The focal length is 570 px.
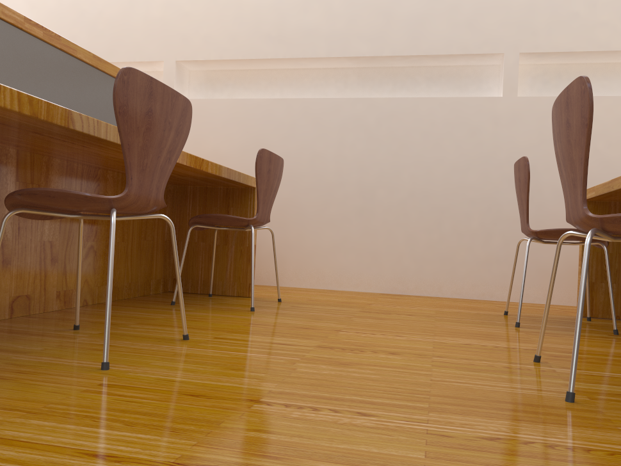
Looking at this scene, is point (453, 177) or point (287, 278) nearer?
point (453, 177)

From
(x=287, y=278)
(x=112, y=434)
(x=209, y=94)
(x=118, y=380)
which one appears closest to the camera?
(x=112, y=434)

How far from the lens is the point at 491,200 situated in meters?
3.35

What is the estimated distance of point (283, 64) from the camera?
3.80 meters

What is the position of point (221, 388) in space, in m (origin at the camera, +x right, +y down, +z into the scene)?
(-0.18, 0.31, 1.14)

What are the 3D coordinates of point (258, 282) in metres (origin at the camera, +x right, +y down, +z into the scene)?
(-0.34, 0.32, 3.66)

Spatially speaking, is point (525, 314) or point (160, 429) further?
point (525, 314)

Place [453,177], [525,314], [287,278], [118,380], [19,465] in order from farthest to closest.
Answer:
[287,278] → [453,177] → [525,314] → [118,380] → [19,465]

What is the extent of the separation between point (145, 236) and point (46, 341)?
4.00ft

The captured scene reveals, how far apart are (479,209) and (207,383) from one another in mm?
2549

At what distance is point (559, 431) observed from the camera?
97 cm

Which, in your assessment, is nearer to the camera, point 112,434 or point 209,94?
point 112,434

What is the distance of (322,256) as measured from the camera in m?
3.57

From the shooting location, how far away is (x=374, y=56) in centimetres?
353

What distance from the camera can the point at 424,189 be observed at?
3442mm

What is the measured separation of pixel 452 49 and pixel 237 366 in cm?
272

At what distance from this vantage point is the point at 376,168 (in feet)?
11.5

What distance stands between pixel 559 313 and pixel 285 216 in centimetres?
170

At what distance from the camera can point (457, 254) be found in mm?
3389

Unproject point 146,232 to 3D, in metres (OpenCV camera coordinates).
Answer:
(-0.78, 0.00, 2.73)

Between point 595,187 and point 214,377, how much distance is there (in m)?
2.02

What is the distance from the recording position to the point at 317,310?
8.19 ft

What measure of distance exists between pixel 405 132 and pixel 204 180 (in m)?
1.41
